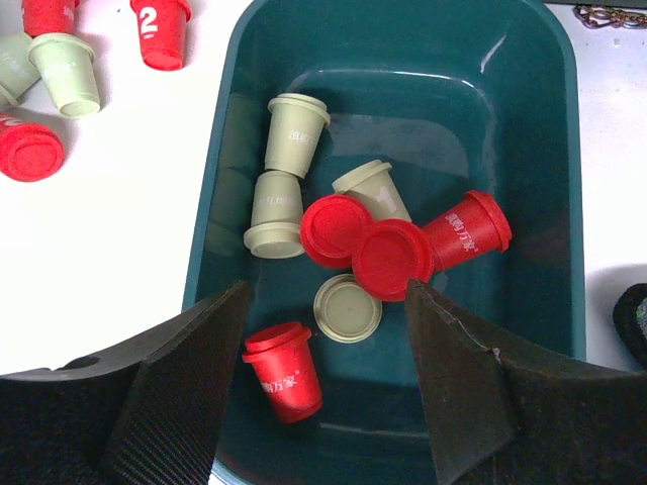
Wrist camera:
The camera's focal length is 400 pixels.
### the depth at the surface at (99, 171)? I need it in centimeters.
approximately 25.0 cm

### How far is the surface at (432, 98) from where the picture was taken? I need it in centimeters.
approximately 24.6 cm

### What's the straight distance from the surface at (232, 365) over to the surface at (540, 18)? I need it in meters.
approximately 0.209 m

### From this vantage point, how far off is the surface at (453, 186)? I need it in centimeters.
approximately 23.6 cm

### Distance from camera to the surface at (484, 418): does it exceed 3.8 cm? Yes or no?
yes

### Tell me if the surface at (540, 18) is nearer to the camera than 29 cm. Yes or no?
yes

